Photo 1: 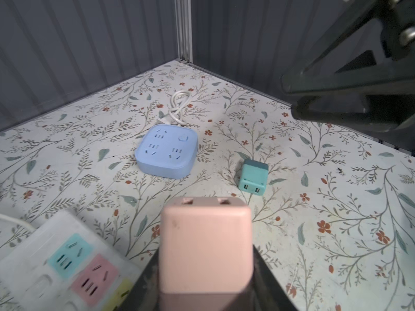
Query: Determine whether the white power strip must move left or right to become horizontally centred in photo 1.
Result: Right
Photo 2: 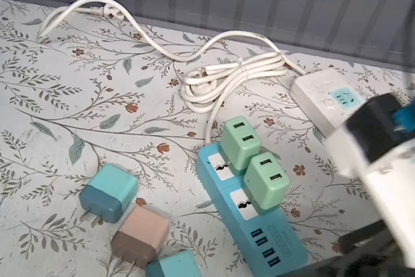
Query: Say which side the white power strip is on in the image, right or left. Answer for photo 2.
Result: Right
